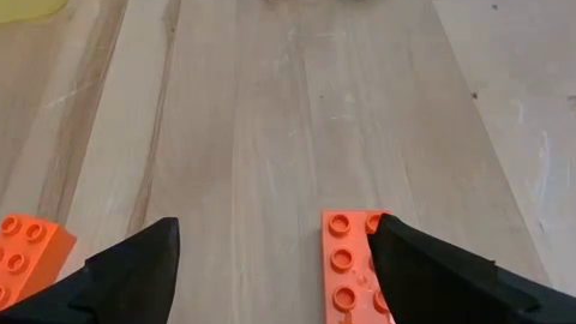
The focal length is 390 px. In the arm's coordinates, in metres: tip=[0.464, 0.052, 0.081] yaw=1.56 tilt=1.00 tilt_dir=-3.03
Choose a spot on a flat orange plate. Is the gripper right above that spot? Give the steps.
Flat orange plate: pixel (360, 294)
Going straight down, the gripper lands at: (297, 311)
Offset right in the image ≈ 0.027 m
Offset up in the image ≈ 0.000 m
Image right, in the arm's axes = (cos(yaw), sin(yaw)) = (cos(1.56), sin(1.56)) = (0.011, 1.000)
Image up, in the arm's axes = (-sin(yaw), cos(yaw)) = (-1.000, 0.011)
Move = offset right * image right + offset up * image up = 0.027 * (0.011, 1.000) + 0.000 * (-1.000, 0.011) = (0.000, 0.027) m
Goal = tip + move = (0.464, 0.052) + (0.000, 0.027) = (0.464, 0.079) m
Distance to move = sqrt(0.000^2 + 0.027^2) = 0.027 m
Lined up (within 0.02 m)? 0.027 >= 0.02, so no
